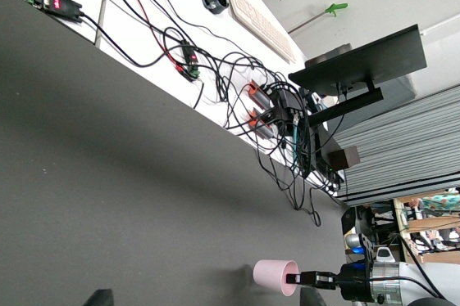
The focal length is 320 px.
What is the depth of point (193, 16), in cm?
82.5
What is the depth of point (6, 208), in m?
0.387
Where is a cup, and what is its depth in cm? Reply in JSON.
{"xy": [270, 272], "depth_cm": 69.2}
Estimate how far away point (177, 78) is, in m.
0.716
